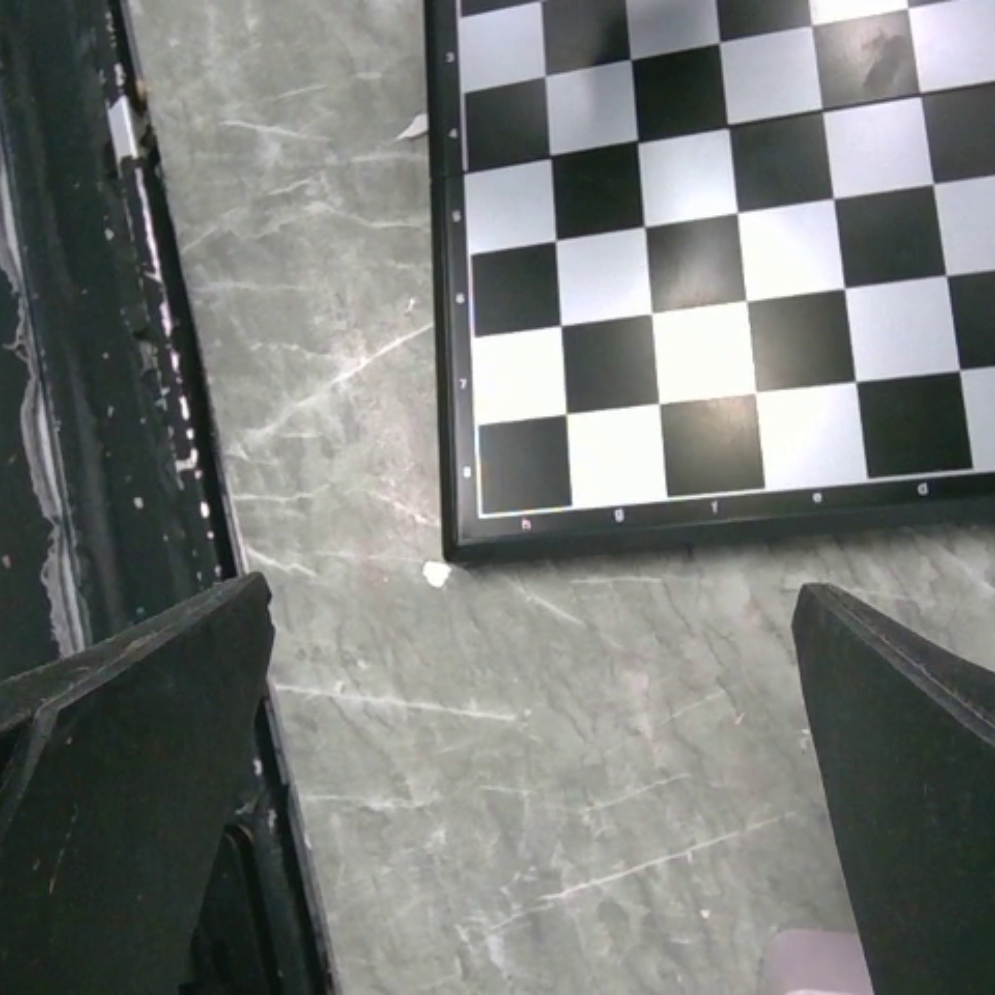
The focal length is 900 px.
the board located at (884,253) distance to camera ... 29.1cm
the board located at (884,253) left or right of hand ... right
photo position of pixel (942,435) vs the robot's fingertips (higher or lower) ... higher
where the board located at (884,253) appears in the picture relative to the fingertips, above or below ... above
